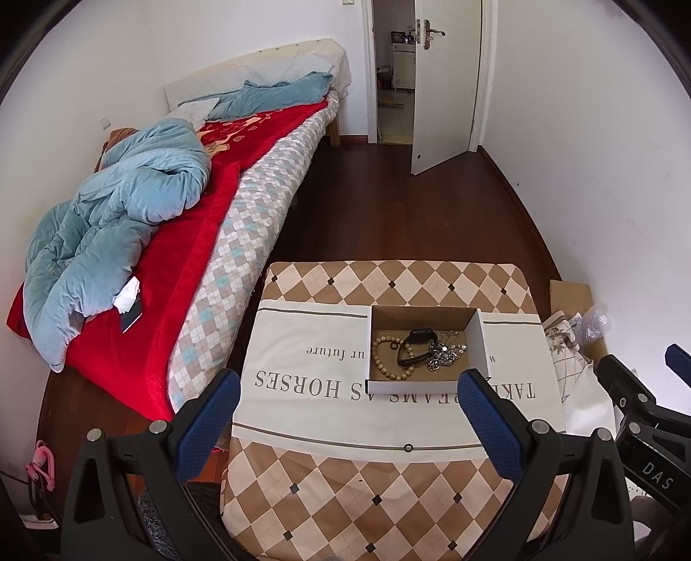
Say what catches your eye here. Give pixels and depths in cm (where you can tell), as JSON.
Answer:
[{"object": "half-open white door", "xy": [445, 78], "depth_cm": 117.7}, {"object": "wooden bead bracelet", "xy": [382, 358]}, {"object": "bed", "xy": [194, 216], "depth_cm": 62.9}, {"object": "open cardboard box", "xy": [483, 345], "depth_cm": 35.7}, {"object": "cloth-covered table", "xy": [389, 475], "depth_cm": 31.6}, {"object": "black wristband", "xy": [417, 345], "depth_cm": 43.9}]

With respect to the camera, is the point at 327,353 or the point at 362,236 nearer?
the point at 327,353

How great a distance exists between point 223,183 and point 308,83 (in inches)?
48.88

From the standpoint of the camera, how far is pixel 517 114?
1.12 metres

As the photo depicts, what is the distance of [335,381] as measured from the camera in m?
0.41

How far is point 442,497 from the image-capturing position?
284 mm

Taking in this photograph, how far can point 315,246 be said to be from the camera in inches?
49.44

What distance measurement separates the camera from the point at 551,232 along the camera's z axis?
1.01 m

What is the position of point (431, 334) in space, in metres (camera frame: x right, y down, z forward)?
(0.139, 0.068, 0.420)

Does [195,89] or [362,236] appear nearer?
[362,236]

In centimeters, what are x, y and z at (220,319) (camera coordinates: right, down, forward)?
(-26.1, 5.5, 49.9)

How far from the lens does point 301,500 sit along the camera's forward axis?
0.971 ft

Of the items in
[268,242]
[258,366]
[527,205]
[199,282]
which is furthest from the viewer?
[527,205]

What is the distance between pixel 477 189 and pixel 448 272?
1348 millimetres

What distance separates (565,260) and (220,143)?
69.40 inches

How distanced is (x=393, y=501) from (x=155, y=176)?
3.033 ft

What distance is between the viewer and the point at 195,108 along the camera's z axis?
1.45 m

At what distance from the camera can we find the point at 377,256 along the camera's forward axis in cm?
119.3
